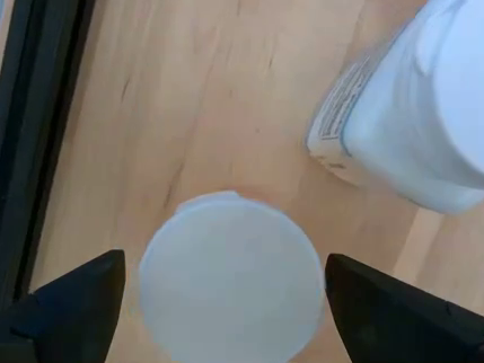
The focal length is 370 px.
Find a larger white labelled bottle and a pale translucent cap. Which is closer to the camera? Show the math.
Larger white labelled bottle: at (443, 107), depth ≈ 5.8 cm
Pale translucent cap: at (231, 281), depth ≈ 8.2 cm
Depths: 5.8 < 8.2
Answer: larger white labelled bottle
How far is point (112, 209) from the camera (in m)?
0.153
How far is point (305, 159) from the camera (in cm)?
14.2
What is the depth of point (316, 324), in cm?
8.2
